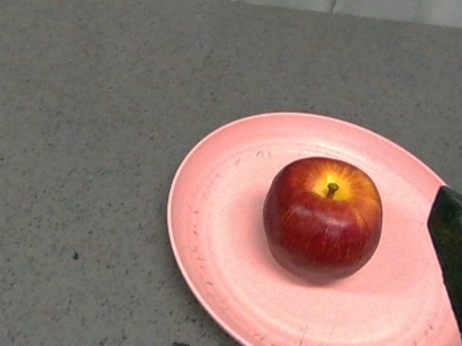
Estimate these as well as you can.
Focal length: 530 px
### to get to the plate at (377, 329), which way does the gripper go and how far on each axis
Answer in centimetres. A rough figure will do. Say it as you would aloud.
right: fourteen centimetres, down: twenty-three centimetres, forward: fifteen centimetres

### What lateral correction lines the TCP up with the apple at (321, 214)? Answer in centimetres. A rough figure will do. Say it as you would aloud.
right: nine centimetres

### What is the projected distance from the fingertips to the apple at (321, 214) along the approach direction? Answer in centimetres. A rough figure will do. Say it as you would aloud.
seventeen centimetres

